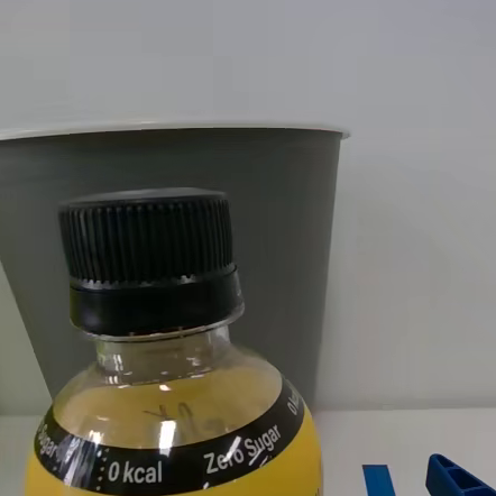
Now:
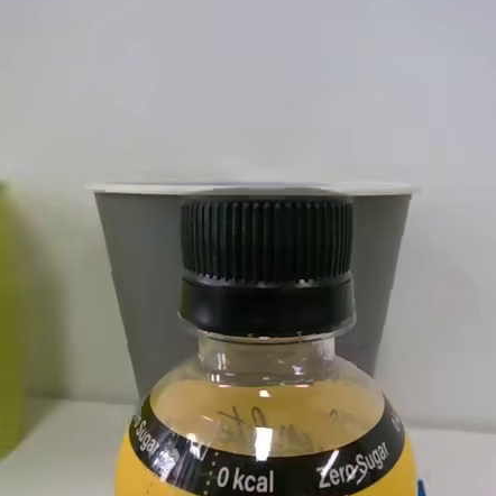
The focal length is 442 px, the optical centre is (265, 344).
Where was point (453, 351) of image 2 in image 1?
[412, 325]
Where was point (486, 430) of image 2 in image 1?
[453, 406]
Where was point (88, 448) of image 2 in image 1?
[18, 466]
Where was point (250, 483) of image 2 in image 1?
moved
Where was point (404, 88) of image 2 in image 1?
[332, 37]
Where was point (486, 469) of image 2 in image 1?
[456, 446]
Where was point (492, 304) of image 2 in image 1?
[447, 270]
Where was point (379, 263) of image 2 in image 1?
[313, 220]
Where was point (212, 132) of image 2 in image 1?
[126, 100]
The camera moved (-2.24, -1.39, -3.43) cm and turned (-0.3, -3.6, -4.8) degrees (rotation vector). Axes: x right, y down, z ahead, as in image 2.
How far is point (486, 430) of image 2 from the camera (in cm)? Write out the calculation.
In image 1: (453, 406)
Lens distortion: small
With the camera's turn undone = (453, 406) rotated by (0.3, 3.6, 4.8) degrees = (481, 423)
Disparity in y = 423 - 430 = -7 px, too small to triangulate
Depth by eye ~ 43.4 cm
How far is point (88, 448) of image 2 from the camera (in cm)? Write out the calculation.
In image 1: (18, 466)
Lens distortion: small
With the camera's turn undone = (18, 466) rotated by (0.3, 3.6, 4.8) degrees = (45, 440)
Disparity in x = 45 - 88 = -43 px
Pixels from centre = 45 - 265 = -220 px
Depth = (focal length * move right - pixels from centre * move ahead) / disparity = (442 * (-2.24) - (-220) * (-3.43)) / (-43) = (-990.08 - 754.6) / (-43) = -1744.68 / (-43) = 40.6 cm
